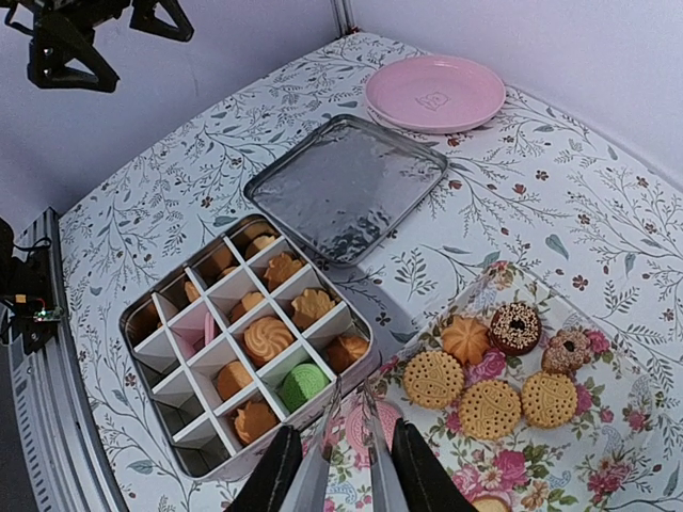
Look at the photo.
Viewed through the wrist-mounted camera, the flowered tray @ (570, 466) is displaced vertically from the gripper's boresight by 15.0 centimetres down.
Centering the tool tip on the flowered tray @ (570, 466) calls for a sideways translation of 17.5 centimetres right.
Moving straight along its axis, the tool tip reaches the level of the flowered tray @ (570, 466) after 5.6 centimetres.
